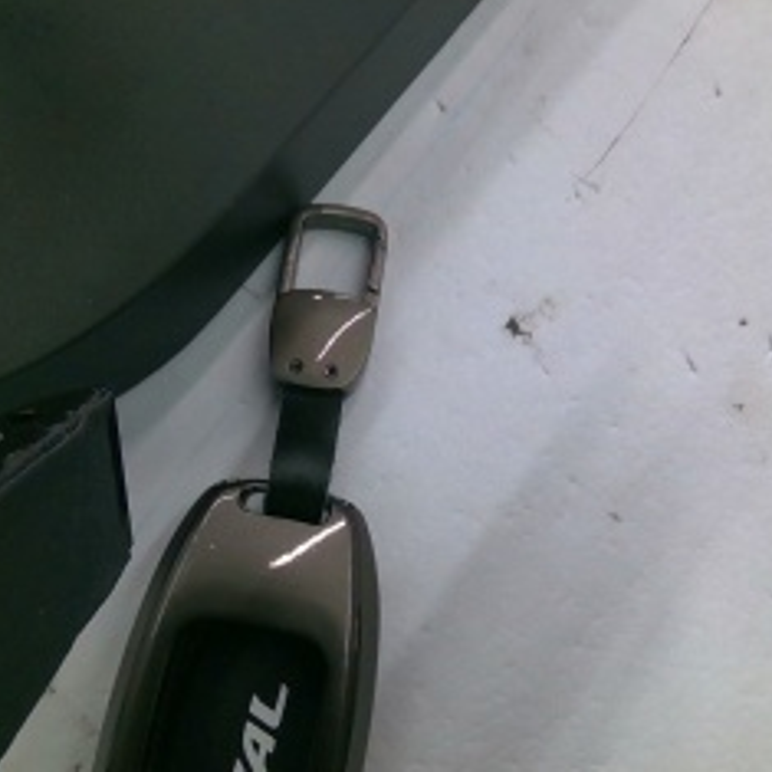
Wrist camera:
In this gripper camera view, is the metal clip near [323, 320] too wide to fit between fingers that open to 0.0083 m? yes
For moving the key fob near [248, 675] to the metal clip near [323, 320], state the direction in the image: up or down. up
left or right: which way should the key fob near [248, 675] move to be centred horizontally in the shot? right
